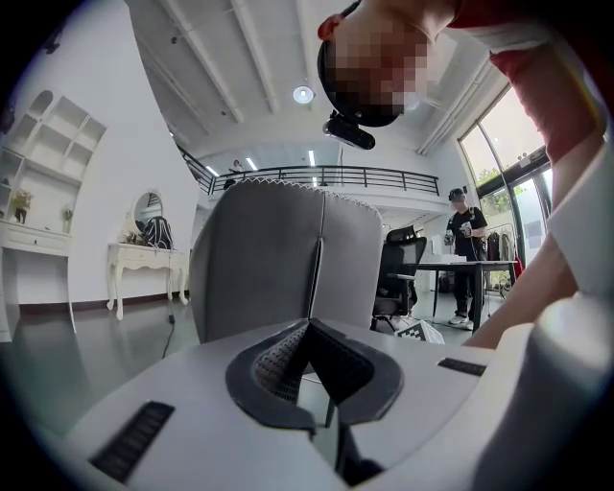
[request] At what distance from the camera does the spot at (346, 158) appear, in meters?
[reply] 3.393 meters.
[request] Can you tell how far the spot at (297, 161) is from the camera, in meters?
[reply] 4.185 meters.
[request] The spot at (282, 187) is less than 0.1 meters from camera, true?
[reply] No.
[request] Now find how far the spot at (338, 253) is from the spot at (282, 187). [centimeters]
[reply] 12.4 centimeters.
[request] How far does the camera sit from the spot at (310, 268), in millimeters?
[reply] 205 millimeters.
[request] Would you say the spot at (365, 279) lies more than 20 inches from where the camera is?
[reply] No.
